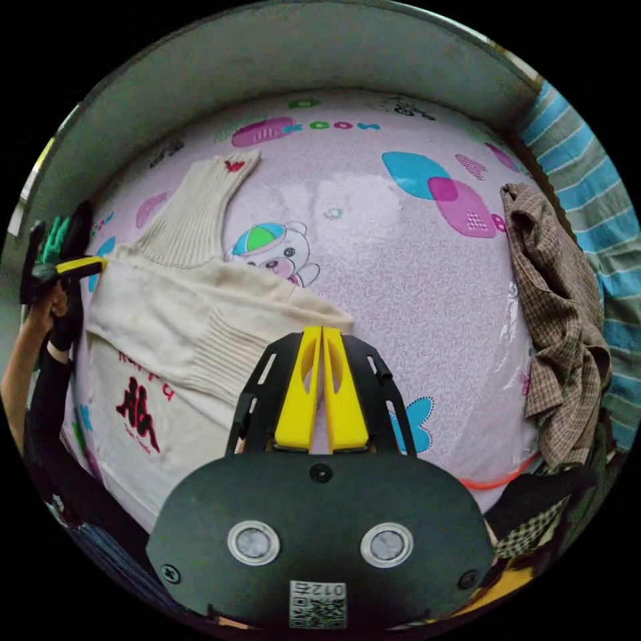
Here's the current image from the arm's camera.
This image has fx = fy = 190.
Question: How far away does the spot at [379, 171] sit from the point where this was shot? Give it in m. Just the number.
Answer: 0.200

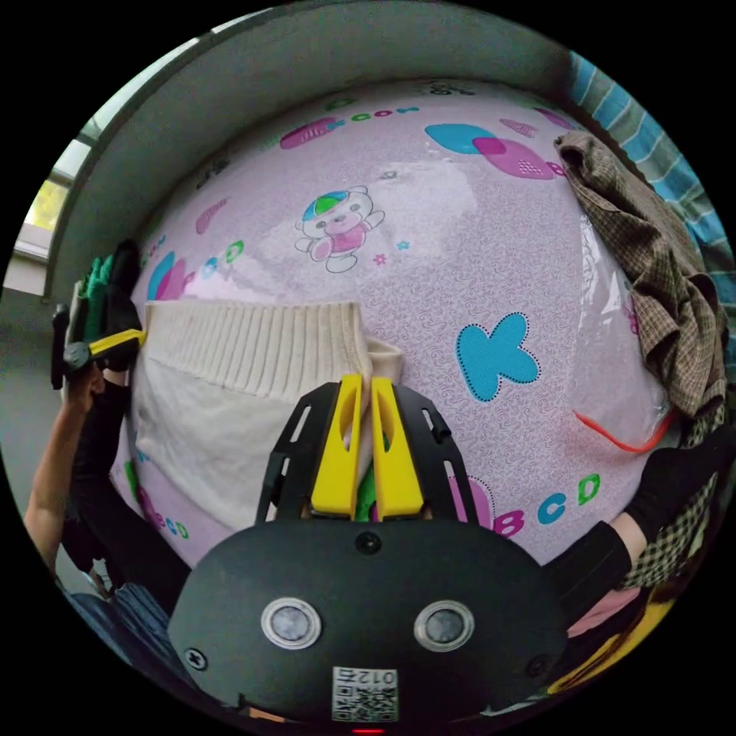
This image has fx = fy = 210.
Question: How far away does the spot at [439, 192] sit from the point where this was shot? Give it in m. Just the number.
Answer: 0.187

